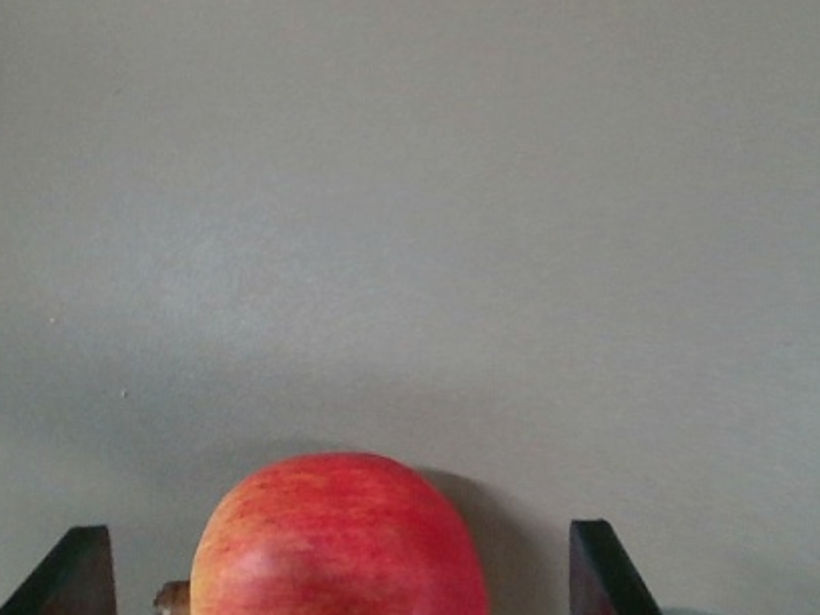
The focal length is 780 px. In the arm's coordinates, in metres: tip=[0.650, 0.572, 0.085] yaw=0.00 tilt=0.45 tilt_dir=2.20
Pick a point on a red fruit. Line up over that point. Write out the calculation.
Red fruit: pixel (329, 613)
Spot straight below the gripper: (370, 530)
Offset right in the image ≈ -0.008 m
Offset up in the image ≈ -0.018 m
Image right, in the arm's axes = (cos(yaw), sin(yaw)) = (cos(0.00), sin(0.00)) = (1.000, 0.000)
Image up, in the arm's axes = (-sin(yaw), cos(yaw)) = (0.000, 1.000)
Move = offset right · image right + offset up · image up = -0.008 · (1.000, 0.000) + (-0.018) · (0.000, 1.000) = (-0.008, -0.018) m
Goal = tip + move = (0.650, 0.572) + (-0.008, -0.018) = (0.642, 0.554) m
Distance to move = √((-0.008)² + (-0.018)²) = 0.01970 m
Lined up already (within 0.02 m)? 0.01970 < 0.02, so yes
